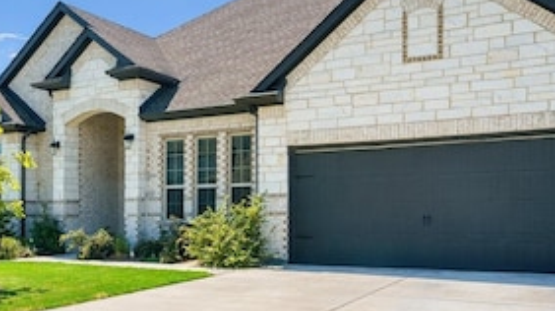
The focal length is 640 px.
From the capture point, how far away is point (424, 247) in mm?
13712

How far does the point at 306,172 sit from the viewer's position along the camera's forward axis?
49.1 ft

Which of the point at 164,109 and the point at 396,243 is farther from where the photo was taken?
the point at 164,109

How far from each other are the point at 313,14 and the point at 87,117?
7346mm

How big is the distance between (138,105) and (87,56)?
2318 mm

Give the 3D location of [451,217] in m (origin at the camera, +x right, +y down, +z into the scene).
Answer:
(3.53, 1.29, 13.51)

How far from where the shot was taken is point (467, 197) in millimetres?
13409

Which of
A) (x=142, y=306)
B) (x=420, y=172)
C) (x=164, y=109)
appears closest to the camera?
(x=142, y=306)

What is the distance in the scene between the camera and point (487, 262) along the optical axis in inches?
519

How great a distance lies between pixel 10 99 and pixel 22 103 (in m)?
0.39

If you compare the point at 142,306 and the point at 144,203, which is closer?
the point at 142,306

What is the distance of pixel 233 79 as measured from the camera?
17223 mm

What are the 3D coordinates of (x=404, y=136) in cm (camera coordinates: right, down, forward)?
(262, -37, 1383)

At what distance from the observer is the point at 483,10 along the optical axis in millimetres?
13379

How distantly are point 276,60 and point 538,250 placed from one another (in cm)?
835

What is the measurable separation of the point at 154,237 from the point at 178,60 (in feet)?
19.1

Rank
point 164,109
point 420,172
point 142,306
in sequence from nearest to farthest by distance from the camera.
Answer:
point 142,306 < point 420,172 < point 164,109

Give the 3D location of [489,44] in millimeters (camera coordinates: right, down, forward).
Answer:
(4093, -2141, 13260)

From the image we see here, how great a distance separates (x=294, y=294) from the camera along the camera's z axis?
10035 millimetres

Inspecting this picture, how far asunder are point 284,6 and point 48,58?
7.55 metres

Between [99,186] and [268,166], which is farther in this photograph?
[99,186]

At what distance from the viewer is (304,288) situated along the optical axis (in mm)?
10741

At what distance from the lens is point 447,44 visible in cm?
1360
